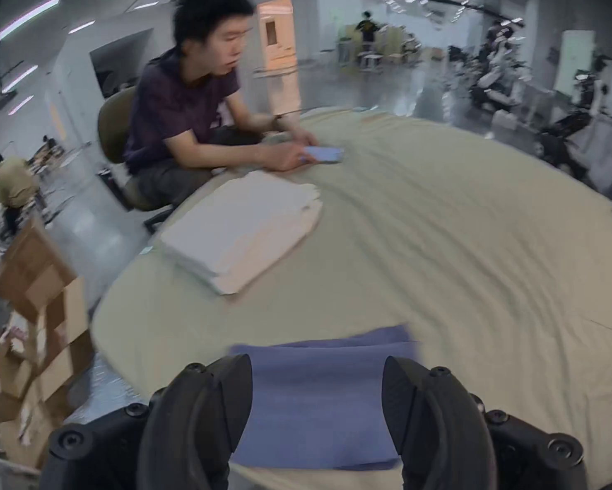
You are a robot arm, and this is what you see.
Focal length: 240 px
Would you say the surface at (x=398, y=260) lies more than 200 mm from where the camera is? yep
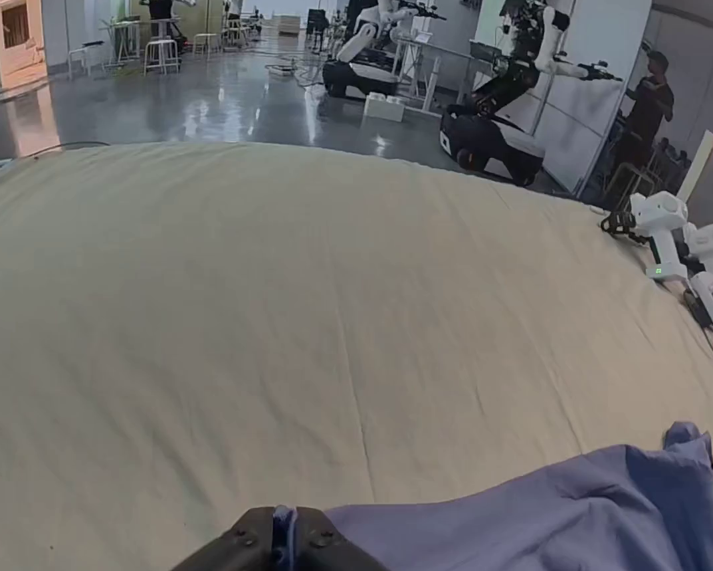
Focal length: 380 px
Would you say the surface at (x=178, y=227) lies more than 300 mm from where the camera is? yep
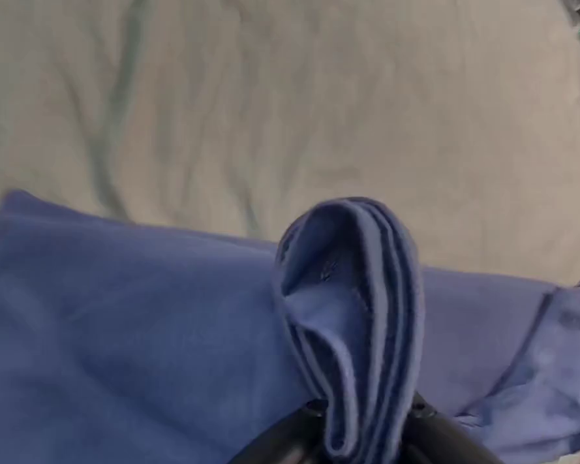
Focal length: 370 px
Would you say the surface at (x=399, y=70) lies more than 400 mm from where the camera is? nope
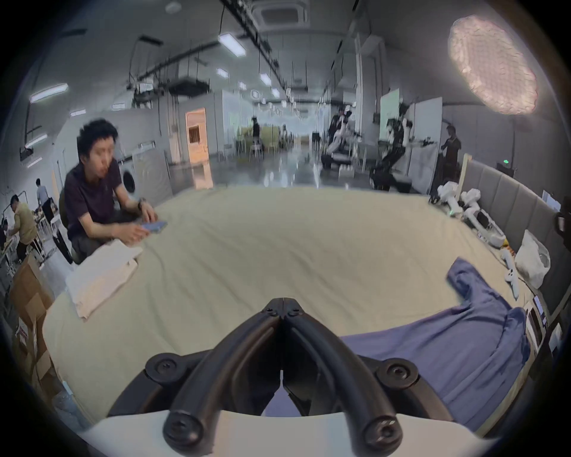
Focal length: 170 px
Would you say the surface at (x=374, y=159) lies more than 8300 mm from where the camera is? nope
